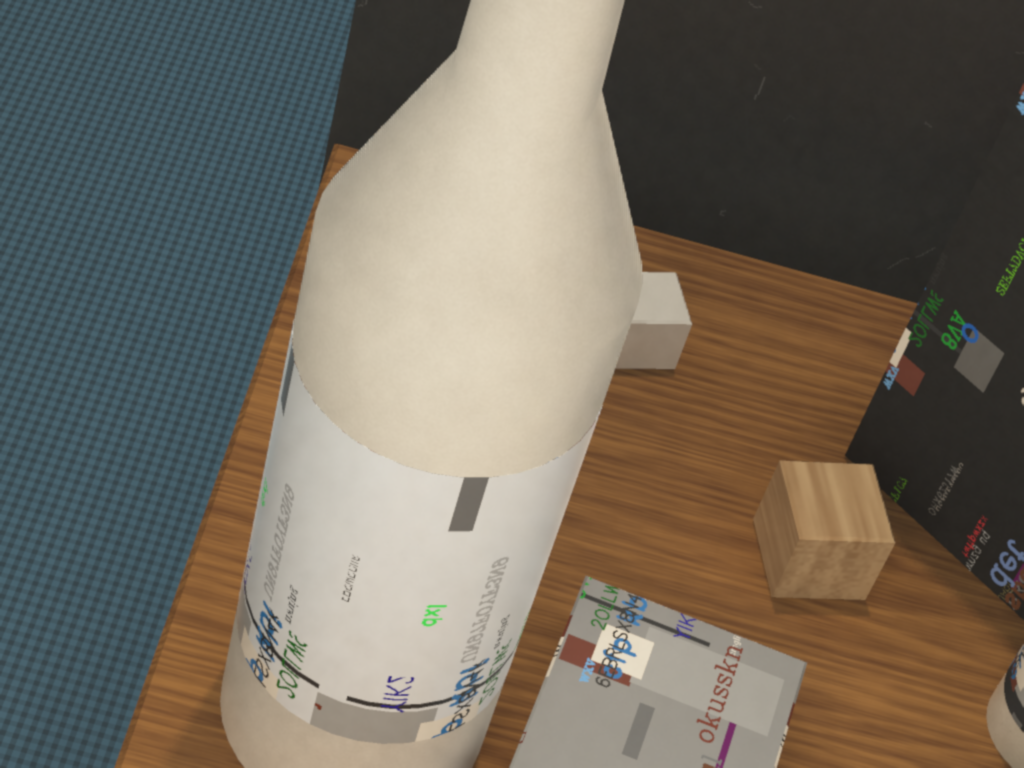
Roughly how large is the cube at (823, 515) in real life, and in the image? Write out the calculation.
Actual span ≈ 4.2 cm
Edge pixels: (822, 598), (825, 463)
Span in pixels = √((825 - 822)² + (598 - 463)²) = 135 px
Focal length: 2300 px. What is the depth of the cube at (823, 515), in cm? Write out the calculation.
Depth = focal length · actual span / span in pixels = 2300 · 4.2 / 135 = 71.6 cm
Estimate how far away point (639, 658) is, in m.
0.66
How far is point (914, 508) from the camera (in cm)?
74.7
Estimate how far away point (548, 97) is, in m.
0.47
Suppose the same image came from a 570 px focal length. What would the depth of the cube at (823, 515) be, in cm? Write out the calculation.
Depth = focal length · actual span / span in pixels = 570 · 4.2 / 135 = 17.7 cm
